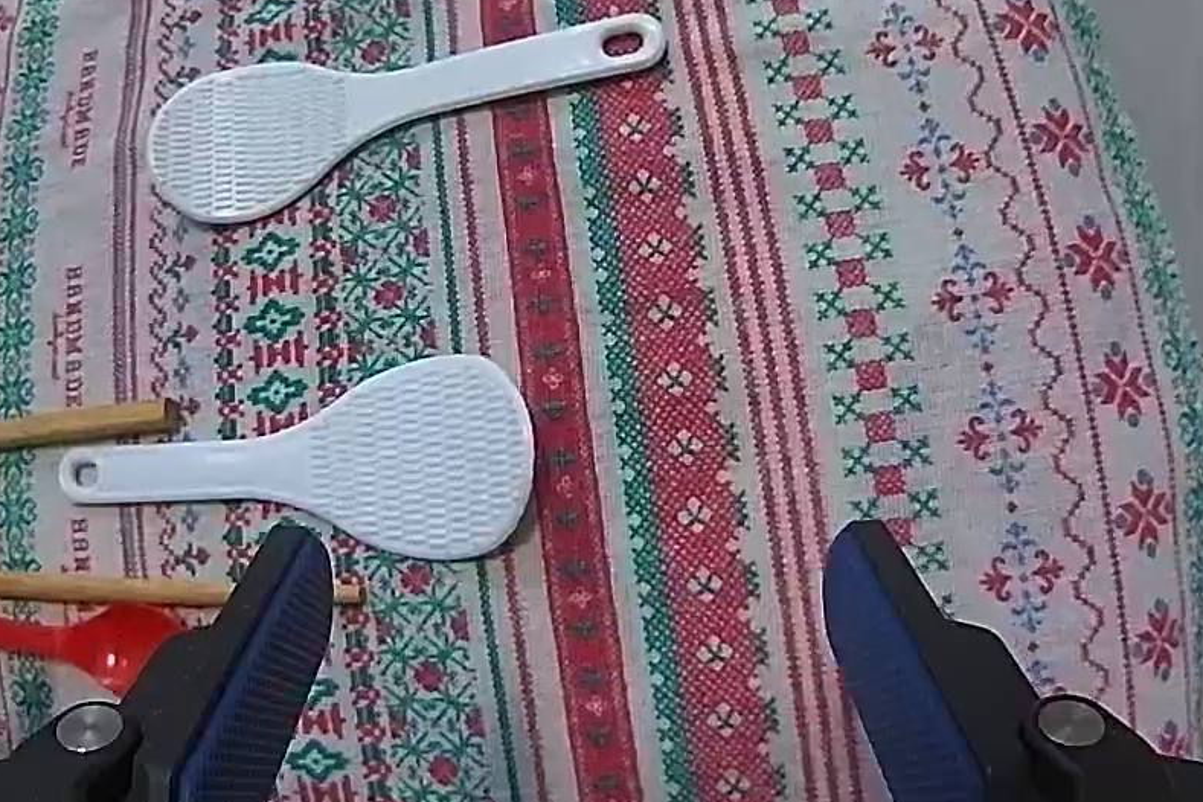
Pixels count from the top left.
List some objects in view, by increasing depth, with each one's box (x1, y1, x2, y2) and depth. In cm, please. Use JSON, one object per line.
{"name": "white rice paddle", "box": [59, 354, 534, 561], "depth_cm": 20.7}
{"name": "white rice paddle", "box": [146, 14, 666, 224], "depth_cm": 23.5}

